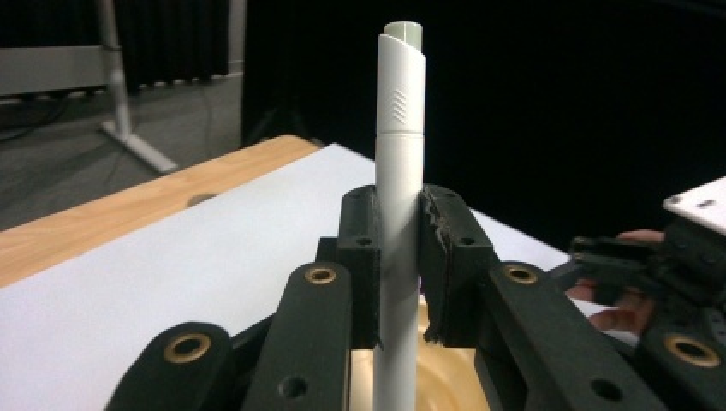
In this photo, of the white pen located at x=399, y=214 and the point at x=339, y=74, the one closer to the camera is the white pen located at x=399, y=214.
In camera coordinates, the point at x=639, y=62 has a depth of 83 cm.
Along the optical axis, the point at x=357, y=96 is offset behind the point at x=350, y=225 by 124 cm.
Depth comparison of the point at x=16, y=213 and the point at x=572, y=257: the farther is the point at x=16, y=213.
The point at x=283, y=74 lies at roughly 149 cm from the camera.
